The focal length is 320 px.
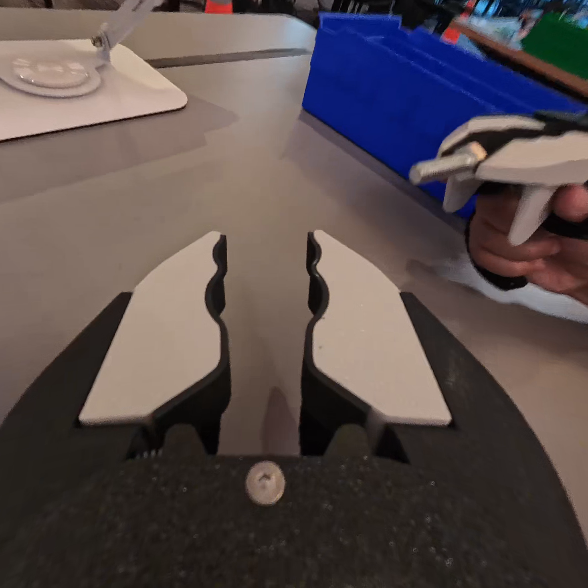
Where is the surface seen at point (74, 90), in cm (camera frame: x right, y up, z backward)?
(-21.0, 19.5, -27.1)

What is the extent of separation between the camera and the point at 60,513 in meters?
0.047

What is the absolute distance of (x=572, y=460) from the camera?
23.0 centimetres

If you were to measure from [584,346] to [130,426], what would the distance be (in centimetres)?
36.1

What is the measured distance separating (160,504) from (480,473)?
0.168ft

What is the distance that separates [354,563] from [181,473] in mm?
27

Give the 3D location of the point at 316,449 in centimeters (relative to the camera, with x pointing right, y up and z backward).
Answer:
(1.0, -7.9, -18.1)

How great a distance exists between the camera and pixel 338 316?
0.285 ft

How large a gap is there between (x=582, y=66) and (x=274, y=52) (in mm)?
1379

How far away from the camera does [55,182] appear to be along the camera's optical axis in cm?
21.8

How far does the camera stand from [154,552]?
45 millimetres

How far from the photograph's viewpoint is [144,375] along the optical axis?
69mm

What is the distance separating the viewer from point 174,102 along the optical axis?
1.044ft

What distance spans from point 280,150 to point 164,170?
0.130 meters

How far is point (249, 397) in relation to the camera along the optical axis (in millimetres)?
184

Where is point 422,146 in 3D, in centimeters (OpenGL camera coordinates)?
(13.5, 16.1, -34.1)

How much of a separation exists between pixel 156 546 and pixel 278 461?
19 mm

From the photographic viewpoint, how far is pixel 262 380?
19.1cm
